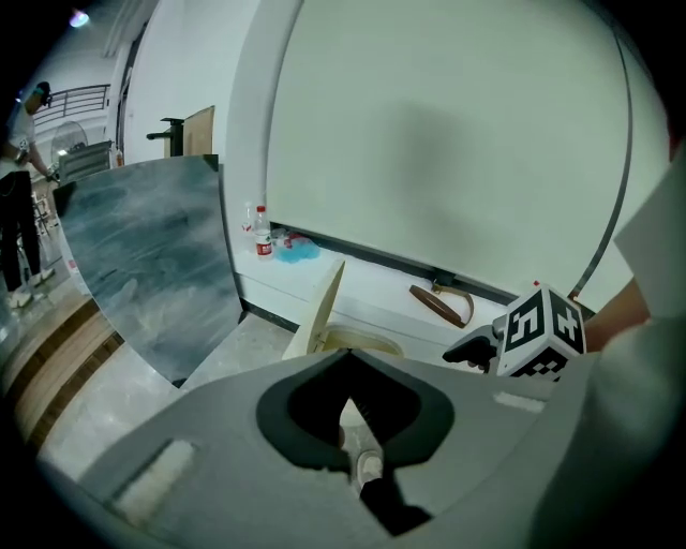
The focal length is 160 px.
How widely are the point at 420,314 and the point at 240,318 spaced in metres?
0.89

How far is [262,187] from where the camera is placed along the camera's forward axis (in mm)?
638

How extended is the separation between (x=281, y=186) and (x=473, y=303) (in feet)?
3.37

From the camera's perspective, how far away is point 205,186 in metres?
0.40

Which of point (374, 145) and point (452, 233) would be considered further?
point (452, 233)

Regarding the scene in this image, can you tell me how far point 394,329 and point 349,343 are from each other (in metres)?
0.20

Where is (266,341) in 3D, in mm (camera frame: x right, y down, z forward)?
(-392, 352, 725)

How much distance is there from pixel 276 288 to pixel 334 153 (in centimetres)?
60.0

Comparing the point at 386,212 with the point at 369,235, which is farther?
the point at 369,235

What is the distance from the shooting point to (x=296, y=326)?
2.530 feet

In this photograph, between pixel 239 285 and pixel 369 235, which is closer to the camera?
pixel 369 235

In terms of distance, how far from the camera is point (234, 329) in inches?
28.73

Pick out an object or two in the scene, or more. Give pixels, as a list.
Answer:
- lid [322, 311]

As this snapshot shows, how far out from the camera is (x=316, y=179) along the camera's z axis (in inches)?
23.22

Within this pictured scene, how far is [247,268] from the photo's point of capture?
662 millimetres

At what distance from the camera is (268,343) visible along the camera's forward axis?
0.72m

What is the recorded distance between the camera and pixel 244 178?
0.54 meters

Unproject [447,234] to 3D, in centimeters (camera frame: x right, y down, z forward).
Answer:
(40.2, -14.5, 56.5)
